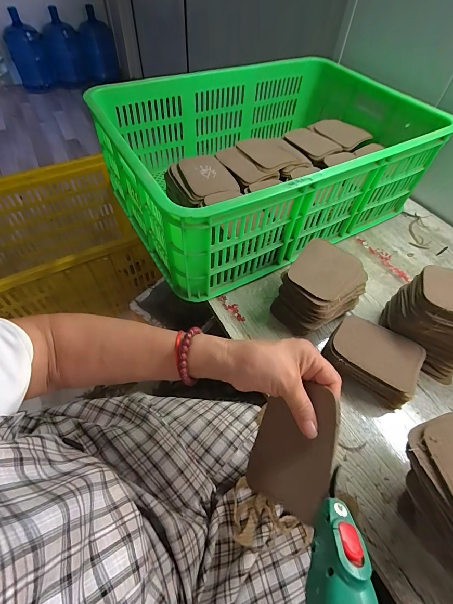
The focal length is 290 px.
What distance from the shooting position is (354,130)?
2.348 ft

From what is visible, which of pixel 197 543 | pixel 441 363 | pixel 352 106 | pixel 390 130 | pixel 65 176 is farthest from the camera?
pixel 65 176

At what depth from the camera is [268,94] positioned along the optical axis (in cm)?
76.3

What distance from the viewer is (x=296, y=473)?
0.264m

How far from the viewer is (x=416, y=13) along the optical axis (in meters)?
0.792

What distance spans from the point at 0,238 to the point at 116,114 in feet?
2.769

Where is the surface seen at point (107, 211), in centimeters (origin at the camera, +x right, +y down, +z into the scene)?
(-53.3, -40.8, 130.4)

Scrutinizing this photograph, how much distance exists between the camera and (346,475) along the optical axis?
37.4cm

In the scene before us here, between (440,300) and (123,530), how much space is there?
0.443m

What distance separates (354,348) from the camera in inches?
16.87

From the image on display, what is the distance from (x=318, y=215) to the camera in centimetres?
53.2

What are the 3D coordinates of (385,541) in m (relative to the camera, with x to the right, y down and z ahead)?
(0.180, 0.271, 0.335)

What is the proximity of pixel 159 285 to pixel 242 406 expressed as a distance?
2.187 ft

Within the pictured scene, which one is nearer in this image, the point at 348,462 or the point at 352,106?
the point at 348,462

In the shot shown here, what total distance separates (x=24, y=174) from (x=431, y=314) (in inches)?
50.47

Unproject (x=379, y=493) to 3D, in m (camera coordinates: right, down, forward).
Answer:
(0.188, 0.235, 0.364)

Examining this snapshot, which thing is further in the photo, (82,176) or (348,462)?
(82,176)

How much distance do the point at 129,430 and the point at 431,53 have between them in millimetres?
1285

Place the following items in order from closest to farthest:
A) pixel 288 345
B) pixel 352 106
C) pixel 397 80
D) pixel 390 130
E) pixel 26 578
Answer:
pixel 26 578 → pixel 288 345 → pixel 390 130 → pixel 352 106 → pixel 397 80

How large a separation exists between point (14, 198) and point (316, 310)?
1.214m

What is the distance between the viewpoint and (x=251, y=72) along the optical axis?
0.699 metres

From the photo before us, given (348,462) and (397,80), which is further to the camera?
(397,80)

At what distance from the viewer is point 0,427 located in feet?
0.699
